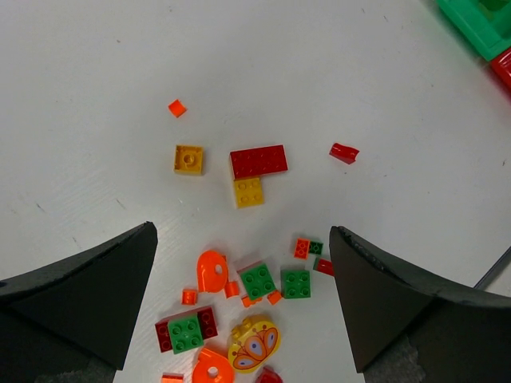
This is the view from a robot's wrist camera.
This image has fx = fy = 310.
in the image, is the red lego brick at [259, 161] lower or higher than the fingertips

In the image, the red lego brick at [259, 161] appears higher than the fingertips.

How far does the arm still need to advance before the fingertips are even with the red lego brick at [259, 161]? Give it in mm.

Estimated 180 mm.

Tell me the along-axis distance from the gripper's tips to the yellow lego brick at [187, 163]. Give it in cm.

Around 18.6 cm to go.

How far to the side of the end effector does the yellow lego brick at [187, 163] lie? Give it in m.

That's 0.078 m left.

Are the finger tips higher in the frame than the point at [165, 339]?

Yes.

